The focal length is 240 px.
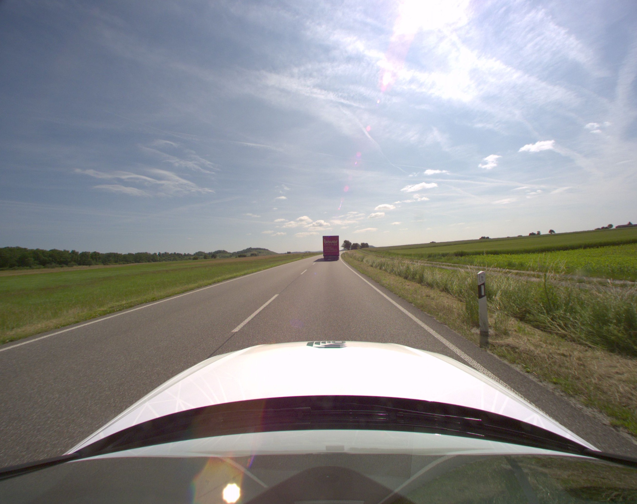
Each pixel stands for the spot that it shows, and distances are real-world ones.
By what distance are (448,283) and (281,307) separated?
6.19 metres

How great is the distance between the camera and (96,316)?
6259mm

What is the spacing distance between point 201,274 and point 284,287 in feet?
88.9

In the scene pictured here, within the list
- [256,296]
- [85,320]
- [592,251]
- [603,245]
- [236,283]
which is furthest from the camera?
[603,245]

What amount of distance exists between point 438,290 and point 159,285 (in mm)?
23043

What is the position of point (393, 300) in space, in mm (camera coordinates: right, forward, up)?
(2153, 7282, -1507)

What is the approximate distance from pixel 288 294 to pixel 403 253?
1404 inches

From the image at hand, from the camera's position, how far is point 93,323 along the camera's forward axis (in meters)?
5.49

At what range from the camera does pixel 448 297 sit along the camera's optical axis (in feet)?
25.4

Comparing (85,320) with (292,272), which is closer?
(85,320)

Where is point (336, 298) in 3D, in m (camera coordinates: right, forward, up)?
(0.43, 7.78, -1.53)

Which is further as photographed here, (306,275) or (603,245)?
(603,245)

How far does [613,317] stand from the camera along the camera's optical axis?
374 cm

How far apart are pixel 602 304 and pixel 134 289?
26.6 metres

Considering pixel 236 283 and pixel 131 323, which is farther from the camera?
pixel 236 283

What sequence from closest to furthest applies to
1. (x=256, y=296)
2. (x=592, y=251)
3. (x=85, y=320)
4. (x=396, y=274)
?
(x=85, y=320)
(x=256, y=296)
(x=396, y=274)
(x=592, y=251)

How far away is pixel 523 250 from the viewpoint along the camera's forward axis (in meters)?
27.2

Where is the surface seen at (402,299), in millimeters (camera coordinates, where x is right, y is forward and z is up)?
(2502, 7518, -1507)

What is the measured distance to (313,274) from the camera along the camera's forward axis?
16218mm

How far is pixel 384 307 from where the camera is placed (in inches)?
253

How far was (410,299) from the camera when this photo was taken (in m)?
7.28

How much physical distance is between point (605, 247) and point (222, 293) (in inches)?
1498

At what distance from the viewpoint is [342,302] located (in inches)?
280
